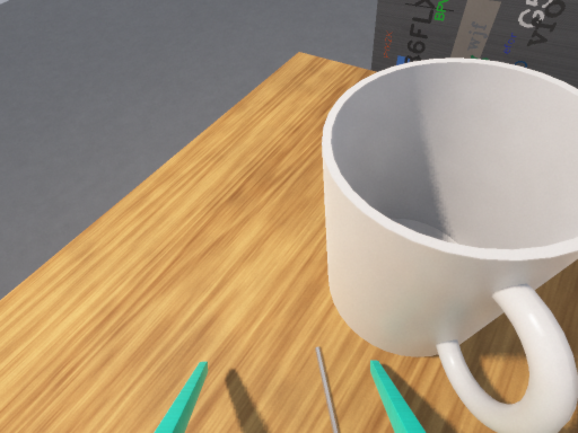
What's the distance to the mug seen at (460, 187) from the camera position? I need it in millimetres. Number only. 171
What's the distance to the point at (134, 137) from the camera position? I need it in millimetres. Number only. 1568
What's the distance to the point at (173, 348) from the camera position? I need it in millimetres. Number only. 186
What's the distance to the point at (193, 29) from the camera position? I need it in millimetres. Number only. 2200
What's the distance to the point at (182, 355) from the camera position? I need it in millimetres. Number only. 184
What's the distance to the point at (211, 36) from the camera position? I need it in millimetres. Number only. 2105
